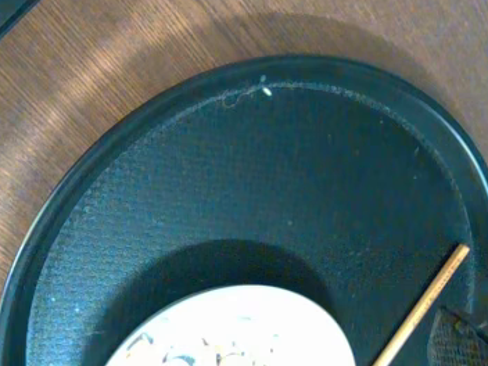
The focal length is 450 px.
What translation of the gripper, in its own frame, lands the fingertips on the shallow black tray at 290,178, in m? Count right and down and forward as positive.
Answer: (0.048, 0.058, 0.190)
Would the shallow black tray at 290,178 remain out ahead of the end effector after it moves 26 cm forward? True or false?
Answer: False
